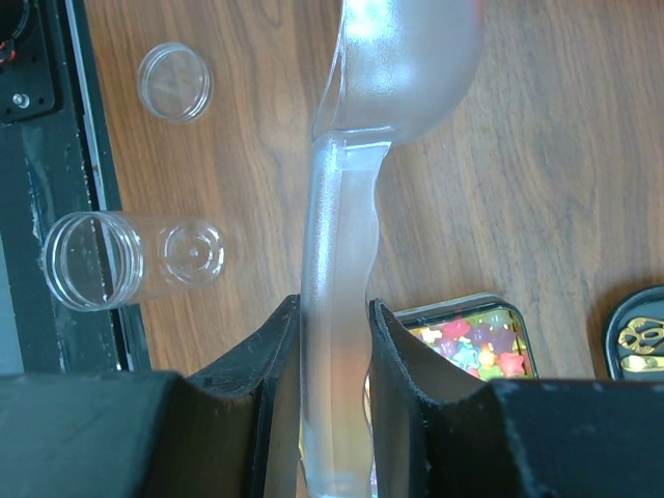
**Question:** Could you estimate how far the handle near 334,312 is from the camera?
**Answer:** Approximately 12.2 cm.

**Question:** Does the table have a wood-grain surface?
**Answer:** Yes, the table surface shows a brown wood grain.

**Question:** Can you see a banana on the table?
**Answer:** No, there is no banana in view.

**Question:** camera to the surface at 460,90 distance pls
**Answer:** 11.1 cm, roughly.

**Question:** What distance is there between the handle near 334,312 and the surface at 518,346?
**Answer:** My estimate is 22.0 cm.

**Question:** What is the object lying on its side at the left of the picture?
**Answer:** It is a clear, empty cylindrical jar.

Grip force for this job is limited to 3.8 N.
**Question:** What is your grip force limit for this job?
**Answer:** 3.8 N

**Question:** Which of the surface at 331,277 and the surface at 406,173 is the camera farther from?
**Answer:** The surface at 406,173 is deeper.

